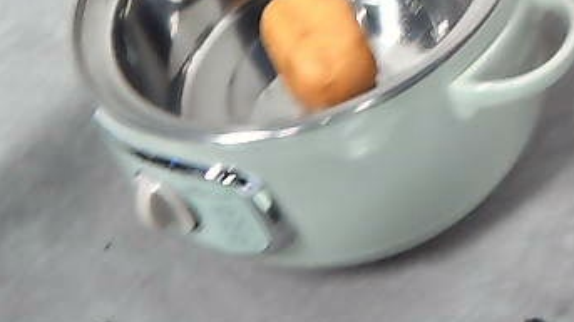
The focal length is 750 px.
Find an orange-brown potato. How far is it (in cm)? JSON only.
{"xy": [313, 37], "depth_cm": 39.9}
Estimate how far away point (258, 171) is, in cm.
33.3
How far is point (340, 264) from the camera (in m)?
0.39
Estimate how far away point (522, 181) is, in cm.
42.5
